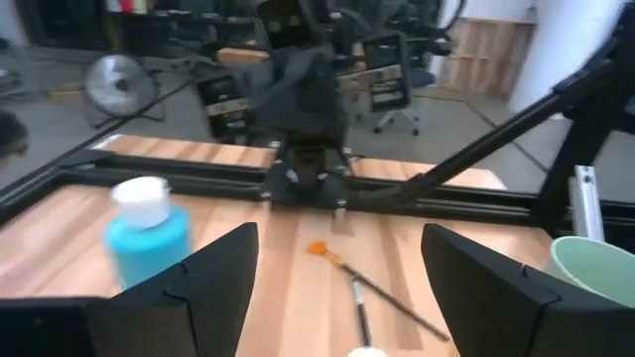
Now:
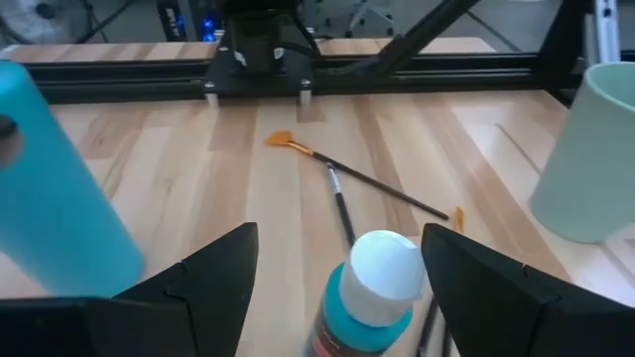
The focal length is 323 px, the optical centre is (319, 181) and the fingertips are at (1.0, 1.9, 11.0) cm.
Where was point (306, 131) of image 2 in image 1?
[338, 242]
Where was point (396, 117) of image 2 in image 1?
[412, 238]
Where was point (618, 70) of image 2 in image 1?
[576, 245]
